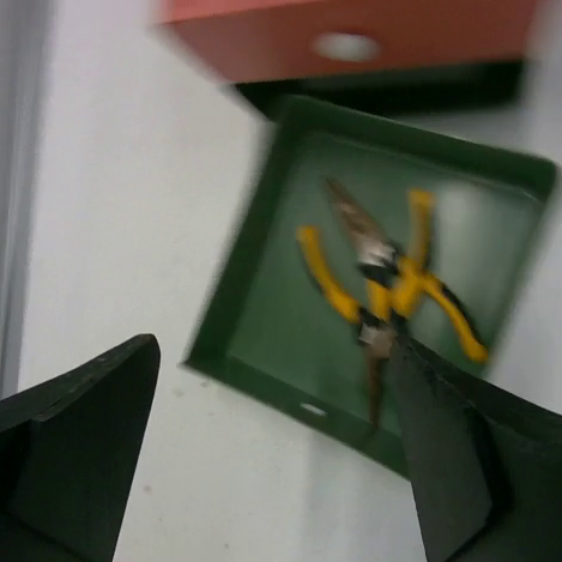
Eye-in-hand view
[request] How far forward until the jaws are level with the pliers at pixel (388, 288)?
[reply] 12.8 cm
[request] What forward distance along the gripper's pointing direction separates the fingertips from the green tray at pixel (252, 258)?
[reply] 16.8 cm
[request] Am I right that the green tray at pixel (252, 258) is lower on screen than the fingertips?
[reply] no
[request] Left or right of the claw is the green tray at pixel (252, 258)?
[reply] left
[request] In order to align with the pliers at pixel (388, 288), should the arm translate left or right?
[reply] right
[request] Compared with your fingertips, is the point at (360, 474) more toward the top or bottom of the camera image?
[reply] bottom
